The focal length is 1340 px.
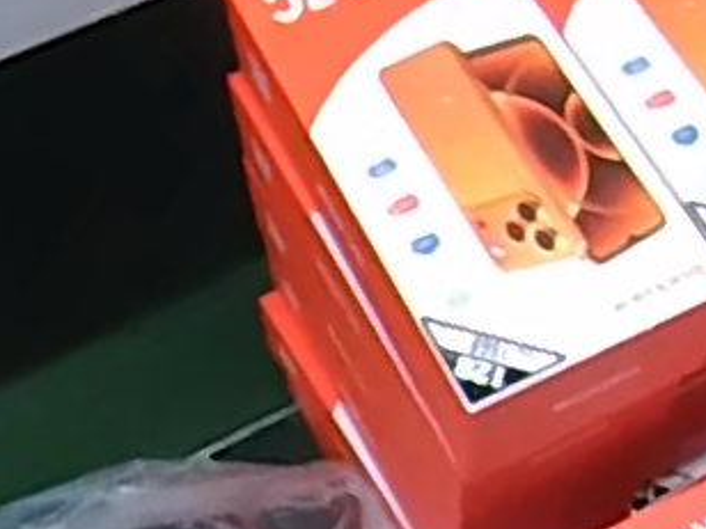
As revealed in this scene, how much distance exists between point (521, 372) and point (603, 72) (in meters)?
0.11

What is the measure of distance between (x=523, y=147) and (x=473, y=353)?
0.07 metres

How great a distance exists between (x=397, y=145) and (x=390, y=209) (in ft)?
0.08

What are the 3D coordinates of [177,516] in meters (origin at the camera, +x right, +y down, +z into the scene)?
(-0.077, 0.112, 0.594)

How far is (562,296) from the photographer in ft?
1.29

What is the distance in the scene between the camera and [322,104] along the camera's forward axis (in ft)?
1.42

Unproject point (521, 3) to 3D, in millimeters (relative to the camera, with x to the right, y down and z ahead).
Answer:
(57, -89, 453)

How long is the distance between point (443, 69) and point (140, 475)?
252 mm

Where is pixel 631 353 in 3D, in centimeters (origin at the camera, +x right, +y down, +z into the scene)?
(8.5, 2.7, 40.4)

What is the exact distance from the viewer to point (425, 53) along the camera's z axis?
1.453 feet

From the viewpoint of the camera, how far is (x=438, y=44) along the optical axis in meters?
0.45

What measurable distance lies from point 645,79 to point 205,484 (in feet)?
0.91

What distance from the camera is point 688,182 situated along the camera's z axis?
41.5 cm

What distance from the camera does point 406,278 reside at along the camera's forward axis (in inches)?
15.86

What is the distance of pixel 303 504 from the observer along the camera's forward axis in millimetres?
621

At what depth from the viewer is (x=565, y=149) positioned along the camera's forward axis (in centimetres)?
42.1

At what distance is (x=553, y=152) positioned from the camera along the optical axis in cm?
42.0
